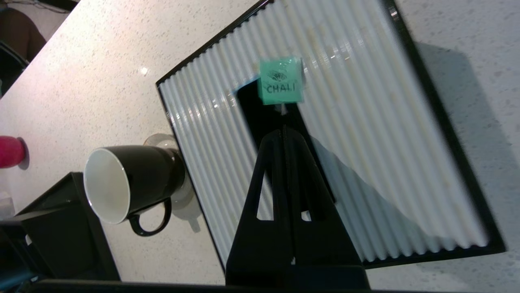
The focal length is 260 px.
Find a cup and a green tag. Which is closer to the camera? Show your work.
Cup: pixel (132, 173), depth ≈ 28.7 cm
Green tag: pixel (280, 71), depth ≈ 11.8 cm
Comparison: 11.8 < 28.7
Closer: green tag
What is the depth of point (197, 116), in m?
0.147
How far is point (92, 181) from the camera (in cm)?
32.2
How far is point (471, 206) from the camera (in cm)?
9.1
